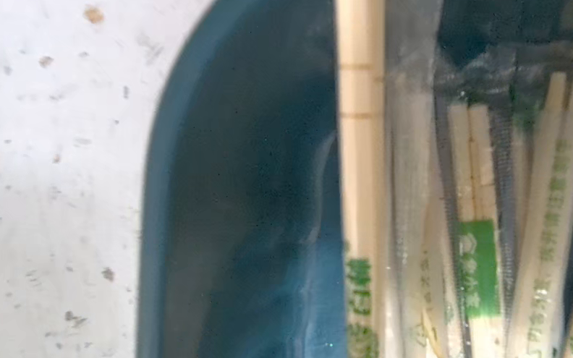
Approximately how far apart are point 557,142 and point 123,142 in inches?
5.23

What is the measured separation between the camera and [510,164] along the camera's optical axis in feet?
0.413

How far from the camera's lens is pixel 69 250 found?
181 millimetres

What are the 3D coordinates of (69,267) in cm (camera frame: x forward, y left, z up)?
(18.1, 7.4, -3.0)

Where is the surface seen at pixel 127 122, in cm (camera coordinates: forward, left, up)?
(17.0, 4.9, 1.6)

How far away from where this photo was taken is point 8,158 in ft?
0.609

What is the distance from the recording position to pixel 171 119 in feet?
0.307

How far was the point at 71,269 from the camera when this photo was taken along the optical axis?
18.1 cm

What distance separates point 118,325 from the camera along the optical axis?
0.580 ft

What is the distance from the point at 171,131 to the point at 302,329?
0.081 m

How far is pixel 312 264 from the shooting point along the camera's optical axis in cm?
14.8

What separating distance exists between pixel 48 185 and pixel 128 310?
1.88 inches

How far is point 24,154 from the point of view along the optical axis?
183mm

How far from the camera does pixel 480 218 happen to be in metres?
0.128

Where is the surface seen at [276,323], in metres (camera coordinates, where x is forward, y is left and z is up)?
(0.147, 0.002, -0.042)
